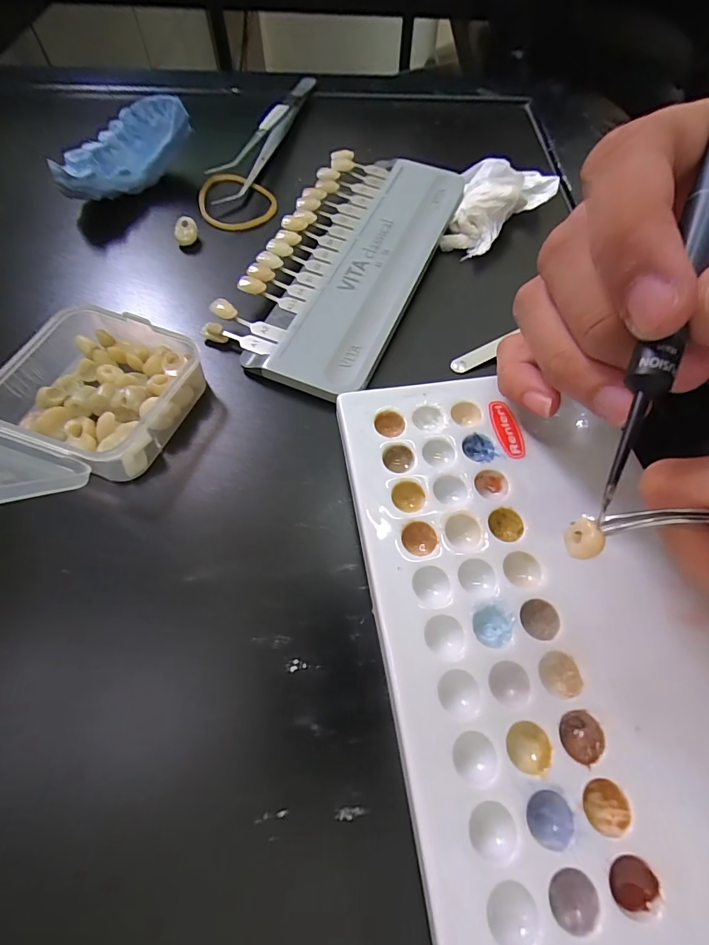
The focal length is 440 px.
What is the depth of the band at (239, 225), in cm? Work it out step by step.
Opposite edges: (198, 204), (278, 204)
Physical size ~ 4.1 cm
Size in the image = 278 - 198 = 80 px
Depth = focal length * physical size / size in the image = 440 * 4.1 / 80 = 22.5 cm
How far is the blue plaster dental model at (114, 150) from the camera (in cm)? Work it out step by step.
Opposite edges: (67, 196), (187, 112)
Physical size ~ 7.1 cm
Size in the image = sqrt((187 - 67)**2 + (196 - 112)**2) = 146 px
Depth = focal length * physical size / size in the image = 440 * 7.1 / 146 = 21.4 cm
